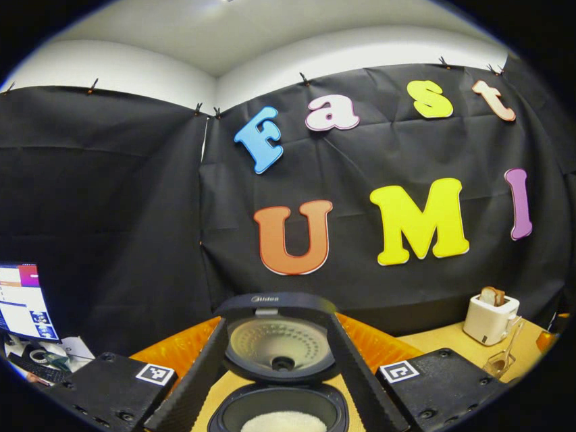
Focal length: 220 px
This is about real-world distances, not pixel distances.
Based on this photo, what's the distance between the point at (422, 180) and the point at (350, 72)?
66.2 cm
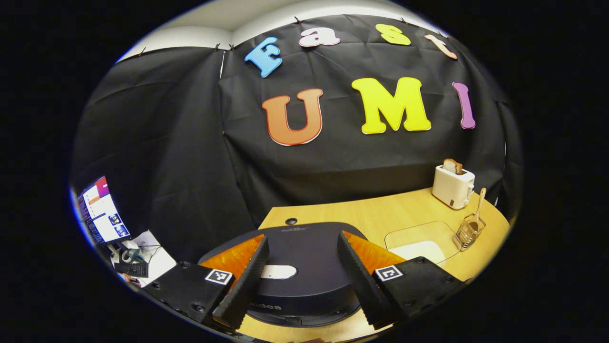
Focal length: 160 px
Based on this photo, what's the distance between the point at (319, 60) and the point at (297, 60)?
12.8 cm
